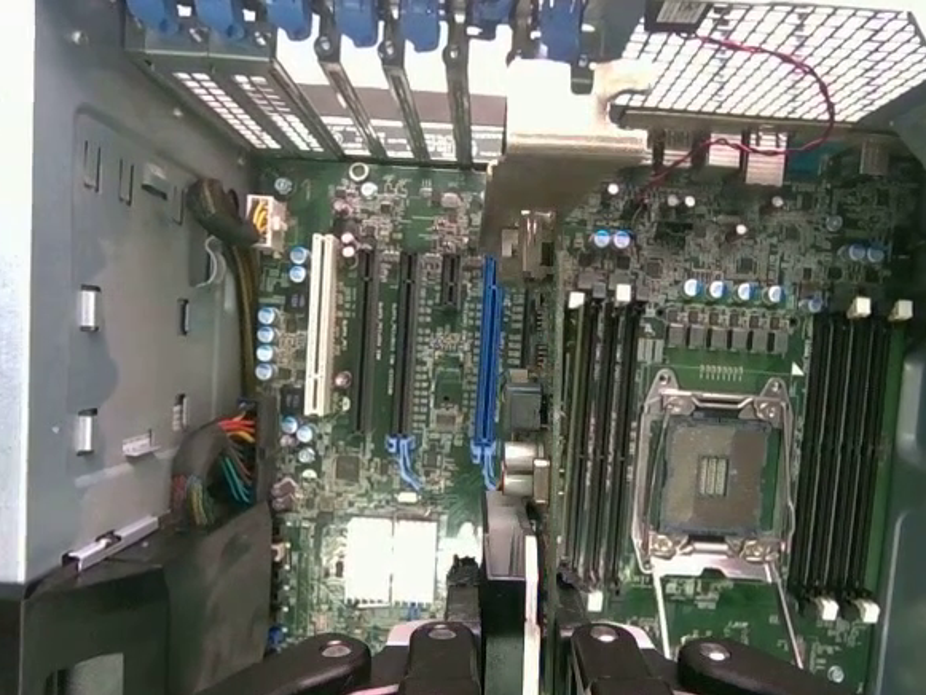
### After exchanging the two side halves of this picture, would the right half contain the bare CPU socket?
No.

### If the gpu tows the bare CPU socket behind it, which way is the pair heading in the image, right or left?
Left.

